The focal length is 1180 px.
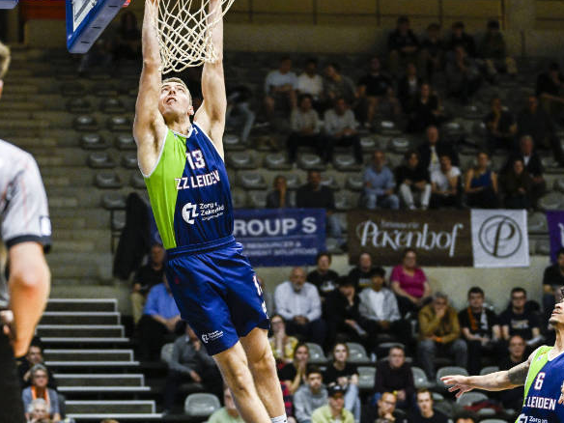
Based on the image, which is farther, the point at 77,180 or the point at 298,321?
the point at 77,180

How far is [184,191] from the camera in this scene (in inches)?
267

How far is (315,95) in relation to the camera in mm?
19894

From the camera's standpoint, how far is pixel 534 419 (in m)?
7.66

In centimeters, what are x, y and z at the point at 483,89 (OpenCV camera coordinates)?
(368, -223, 2159)

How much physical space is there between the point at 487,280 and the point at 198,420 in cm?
528

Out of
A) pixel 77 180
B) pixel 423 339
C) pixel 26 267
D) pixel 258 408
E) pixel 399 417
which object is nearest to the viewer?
pixel 26 267

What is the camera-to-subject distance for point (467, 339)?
589 inches

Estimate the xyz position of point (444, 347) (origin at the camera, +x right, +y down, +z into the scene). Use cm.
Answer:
(209, 174, 1512)

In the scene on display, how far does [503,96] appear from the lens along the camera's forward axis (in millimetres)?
21466

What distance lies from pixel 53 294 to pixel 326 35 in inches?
332

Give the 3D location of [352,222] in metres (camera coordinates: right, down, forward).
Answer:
(1.00, 0.16, 16.56)

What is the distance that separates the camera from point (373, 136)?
19.8 metres

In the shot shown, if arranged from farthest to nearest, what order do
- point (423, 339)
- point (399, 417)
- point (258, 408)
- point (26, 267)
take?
point (423, 339)
point (399, 417)
point (258, 408)
point (26, 267)

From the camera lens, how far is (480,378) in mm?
7841

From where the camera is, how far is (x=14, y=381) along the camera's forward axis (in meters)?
3.83

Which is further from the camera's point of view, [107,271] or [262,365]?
[107,271]

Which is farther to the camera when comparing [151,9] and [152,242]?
[152,242]

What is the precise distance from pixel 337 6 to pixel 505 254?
9357 mm

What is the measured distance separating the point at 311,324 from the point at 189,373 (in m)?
1.88

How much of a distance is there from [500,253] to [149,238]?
5025 mm

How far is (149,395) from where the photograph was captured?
1453 centimetres

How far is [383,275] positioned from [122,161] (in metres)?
5.03
